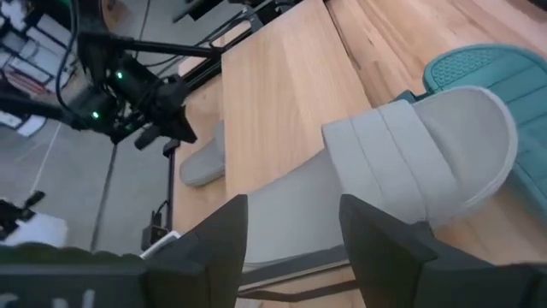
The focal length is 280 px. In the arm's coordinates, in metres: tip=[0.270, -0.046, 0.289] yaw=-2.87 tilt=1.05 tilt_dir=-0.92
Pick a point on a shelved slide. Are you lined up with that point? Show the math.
Shelved slide: at (410, 162)
Spot straight below the gripper: (419, 291)
Offset right in the image ≈ 0.039 m (measured parallel to the ground, though from here the point appears left of the landing spot)
Offset up in the image ≈ 0.055 m
Image right, in the arm's axes = (cos(yaw), sin(yaw)) = (cos(-2.87), sin(-2.87)) = (-0.963, -0.268)
Image up, in the arm's axes = (-sin(yaw), cos(yaw)) = (0.268, -0.963)
Move = offset right × image right + offset up × image up = 0.039 × (-0.963, -0.268) + 0.055 × (0.268, -0.963) = (-0.023, -0.063) m
Goal = tip + move = (0.270, -0.046) + (-0.023, -0.063) = (0.247, -0.109) m
Distance to move = √((-0.023)² + (-0.063)²) = 0.067 m
Lined up (within 0.02 m)? 0.067 ≥ 0.02, so no
